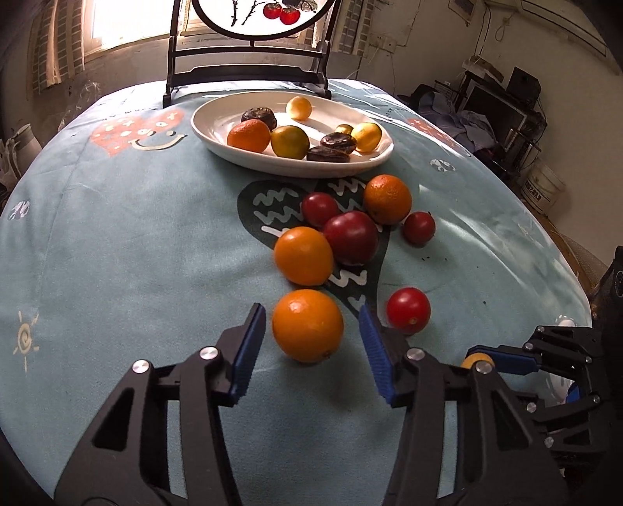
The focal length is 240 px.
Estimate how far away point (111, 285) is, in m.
0.120
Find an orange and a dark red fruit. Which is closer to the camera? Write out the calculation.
Orange: pixel (307, 325), depth ≈ 10.7 cm
Dark red fruit: pixel (350, 237), depth ≈ 15.5 cm
Comparison: 10.7 < 15.5
Answer: orange
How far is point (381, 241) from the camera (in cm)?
20.1
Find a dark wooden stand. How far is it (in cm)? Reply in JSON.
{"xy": [249, 74], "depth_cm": 41.2}
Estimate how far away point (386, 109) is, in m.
0.484
